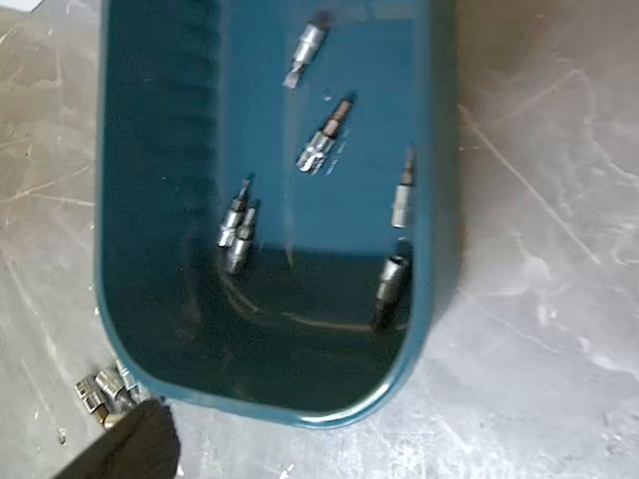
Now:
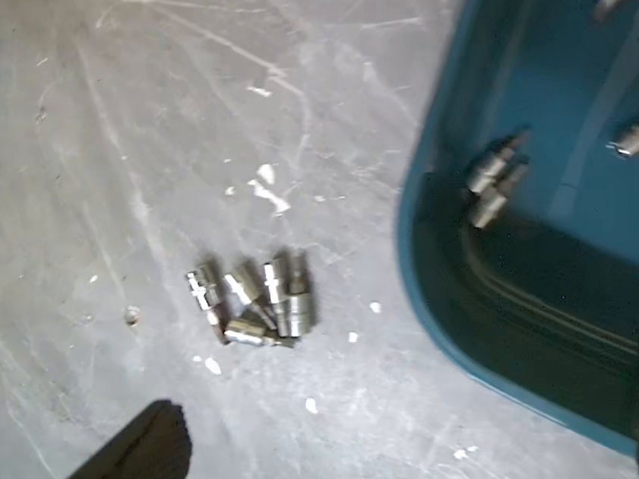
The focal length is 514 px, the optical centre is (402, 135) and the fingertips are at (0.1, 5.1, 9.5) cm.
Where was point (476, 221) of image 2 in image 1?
[229, 268]
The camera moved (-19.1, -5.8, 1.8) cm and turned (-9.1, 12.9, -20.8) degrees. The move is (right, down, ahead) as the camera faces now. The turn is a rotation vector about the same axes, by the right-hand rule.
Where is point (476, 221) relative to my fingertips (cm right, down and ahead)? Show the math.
In image 1: (229, 268)
Lens distortion: small
Corrected for the turn = (229, 268) rotated by (9.1, -12.9, 20.8) degrees = (68, 97)
Disparity in x = 68 − 476 = -408 px
Pixels from centre = 68 − 402 = -334 px
Depth = (focal length × move right − pixels from centre × move ahead) / disparity = (514 × (-19.1) − (-334) × 1.8) / (-408) = (-9817.4 − (-601.2)) / (-408) = -9216.2 / (-408) = 22.6 cm
Right of the camera ≈ 3.3 cm
Down from the camera ≈ 3.5 cm
From the fingertips = (right, down, depth) − fingertips = (3.3, 3.5, 22.6) − (0.1, 5.1, 9.5) = (3.2, -1.6, 13.1) cm
Between the fingers? no
